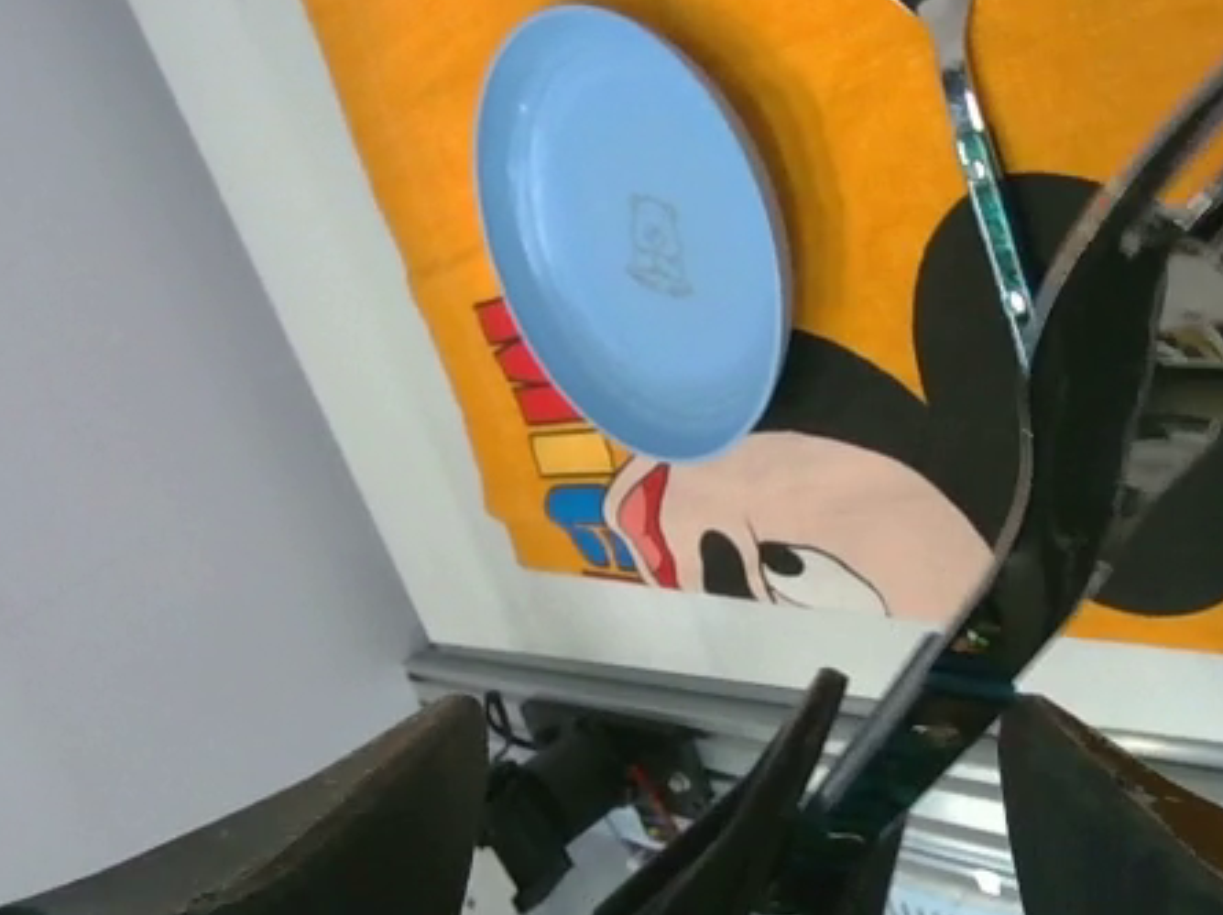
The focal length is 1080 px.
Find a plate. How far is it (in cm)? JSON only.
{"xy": [633, 221], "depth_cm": 48.8}
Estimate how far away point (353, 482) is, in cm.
92.7
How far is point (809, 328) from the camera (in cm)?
44.7
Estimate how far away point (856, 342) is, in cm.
43.3
